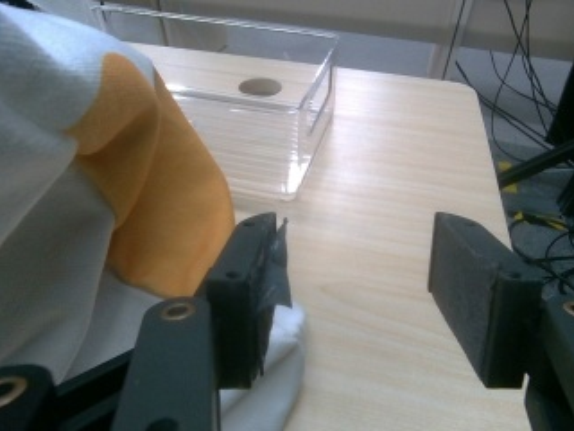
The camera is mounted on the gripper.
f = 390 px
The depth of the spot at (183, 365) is 0.056 meters.
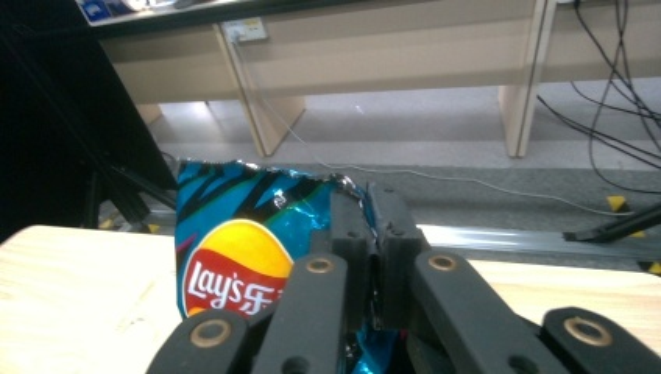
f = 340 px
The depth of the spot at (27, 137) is 1.144 meters.
